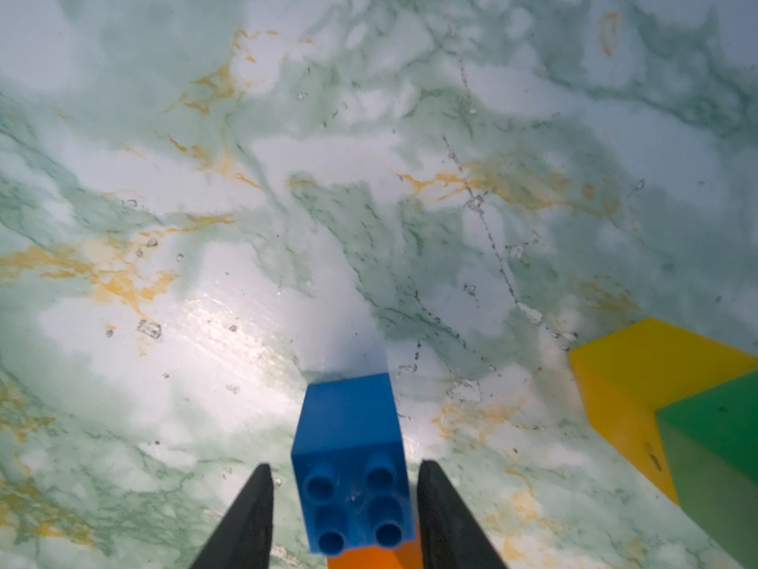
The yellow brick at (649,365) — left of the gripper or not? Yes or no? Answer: no
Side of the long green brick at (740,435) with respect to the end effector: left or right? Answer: right
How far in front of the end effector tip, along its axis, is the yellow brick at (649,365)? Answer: 2.6 centimetres
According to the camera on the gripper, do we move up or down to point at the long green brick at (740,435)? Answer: up
